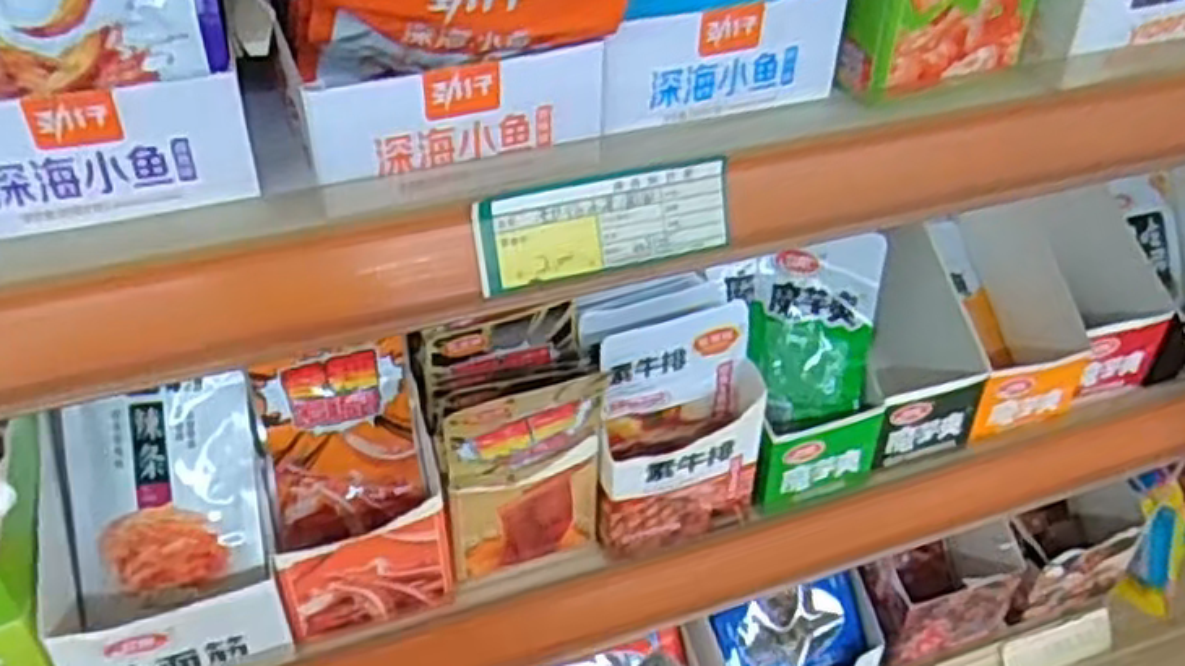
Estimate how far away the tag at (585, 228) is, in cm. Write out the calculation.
Opposite edges: (476, 250), (727, 198)
Physical size ≈ 10.0 cm
Size in the image = sqrt((727 - 476)^2 + (250 - 198)^2) = 256 px
Focal length ≈ 1070 px
Depth = focal length * physical size / size in the image = 1070 * 10.0 / 256 = 41.8 cm
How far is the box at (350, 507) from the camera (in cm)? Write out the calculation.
Opposite edges: (317, 354), (378, 623)
Physical size ≈ 13.7 cm
Size in the image = sqrt((378 - 317)^2 + (623 - 354)^2) = 276 px
Depth = focal length * physical size / size in the image = 1070 * 13.7 / 276 = 53.1 cm
